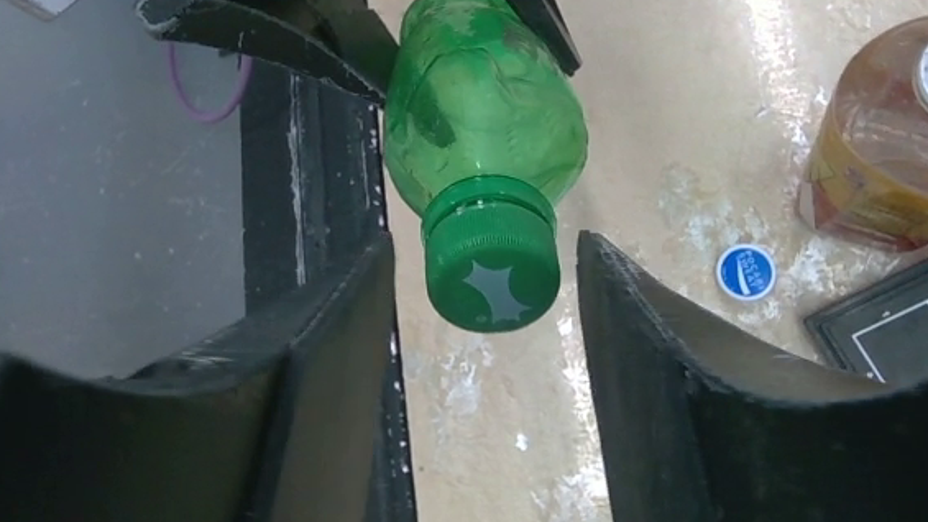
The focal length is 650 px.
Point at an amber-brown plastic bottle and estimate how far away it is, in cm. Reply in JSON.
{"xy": [907, 158], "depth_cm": 19.5}
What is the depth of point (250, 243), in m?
0.452
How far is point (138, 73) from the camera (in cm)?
52.6
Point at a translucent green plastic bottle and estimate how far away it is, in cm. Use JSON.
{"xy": [486, 133], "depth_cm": 16.2}
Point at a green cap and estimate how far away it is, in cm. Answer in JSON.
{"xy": [495, 274], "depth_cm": 13.7}
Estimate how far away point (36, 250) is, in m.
0.529
